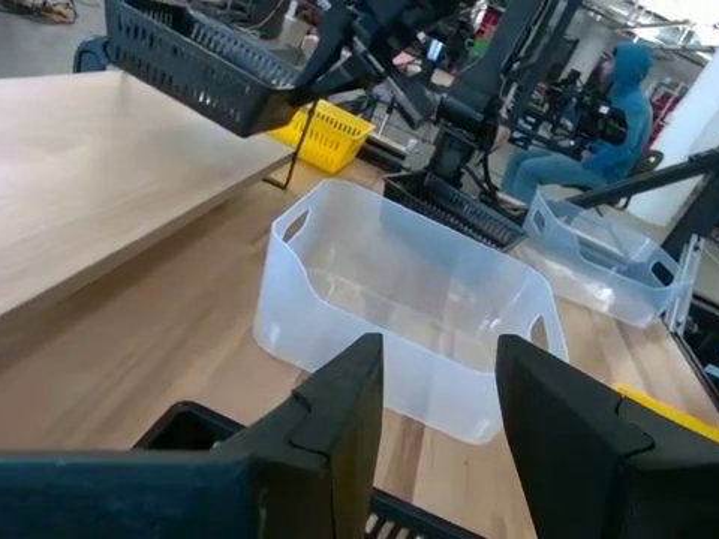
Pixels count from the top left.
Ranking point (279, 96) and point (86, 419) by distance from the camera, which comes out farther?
In this photo, of point (279, 96) and point (86, 419), the more distant one is point (279, 96).
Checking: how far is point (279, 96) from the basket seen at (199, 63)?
Measured point to point, point (279, 96) and the basket seen at (199, 63) are 6.9 centimetres apart.
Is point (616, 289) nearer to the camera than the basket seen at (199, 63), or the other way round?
In this photo, of the basket seen at (199, 63) and point (616, 289), the one closer to the camera is the basket seen at (199, 63).
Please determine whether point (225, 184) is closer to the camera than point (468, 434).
Nope.
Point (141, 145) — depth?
Point (141, 145) sits 41.1 centimetres from the camera.
